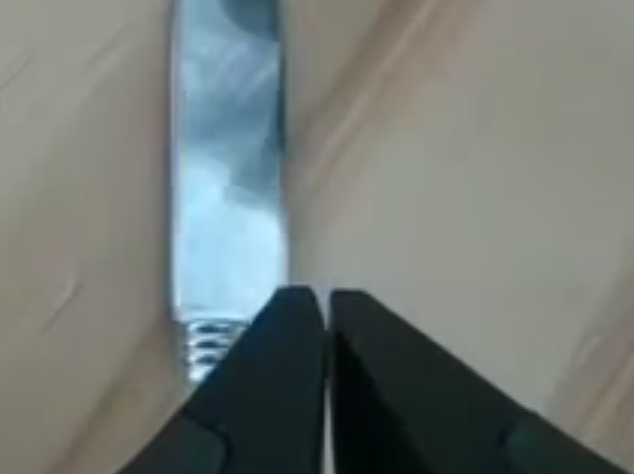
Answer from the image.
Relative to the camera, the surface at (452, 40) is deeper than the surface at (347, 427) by 9 cm.
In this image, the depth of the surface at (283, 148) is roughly 16 cm.
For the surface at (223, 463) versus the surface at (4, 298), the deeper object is the surface at (4, 298).
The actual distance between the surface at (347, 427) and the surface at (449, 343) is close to 7 cm.
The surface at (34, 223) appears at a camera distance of 15 cm.
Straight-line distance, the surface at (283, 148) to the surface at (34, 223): 4 cm.
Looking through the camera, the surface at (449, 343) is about 16 cm away.
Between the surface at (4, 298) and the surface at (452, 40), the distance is 9 cm.
